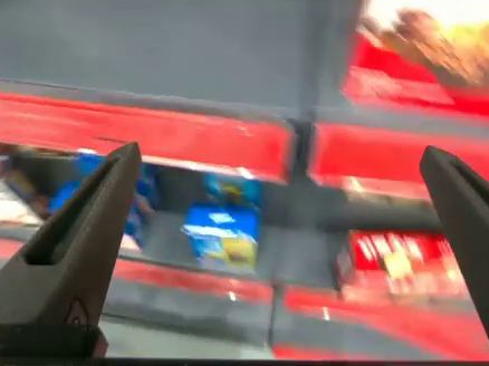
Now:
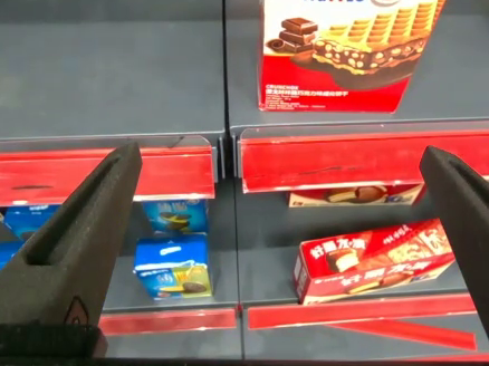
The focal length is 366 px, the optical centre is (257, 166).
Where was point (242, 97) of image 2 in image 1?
[330, 79]
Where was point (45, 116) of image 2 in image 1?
[129, 73]
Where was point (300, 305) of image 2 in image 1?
[338, 292]
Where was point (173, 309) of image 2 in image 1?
[214, 273]
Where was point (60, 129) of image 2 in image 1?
[142, 89]
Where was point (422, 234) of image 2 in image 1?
hidden
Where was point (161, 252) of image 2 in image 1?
[212, 217]
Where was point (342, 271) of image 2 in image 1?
[388, 268]
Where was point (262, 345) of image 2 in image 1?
[291, 321]
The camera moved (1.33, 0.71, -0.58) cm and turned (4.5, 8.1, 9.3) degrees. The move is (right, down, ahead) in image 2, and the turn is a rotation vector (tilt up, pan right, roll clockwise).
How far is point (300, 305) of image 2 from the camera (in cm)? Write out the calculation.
Match in image 1: (338, 292)
Lens distortion: small
Corrected for the turn = (338, 292) rotated by (-4.5, -8.1, -9.3) degrees = (308, 311)
Shift in x = 308 − 300 = 8 px, too small to triangulate
Depth by eye ≈ 55.5 cm
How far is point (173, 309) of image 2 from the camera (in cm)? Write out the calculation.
Match in image 1: (214, 273)
Lens distortion: small
Corrected for the turn = (214, 273) rotated by (-4.5, -8.1, -9.3) degrees = (180, 318)
Shift in y = 318 − 309 = 9 px, too small to triangulate
Depth by eye ≈ 55.2 cm
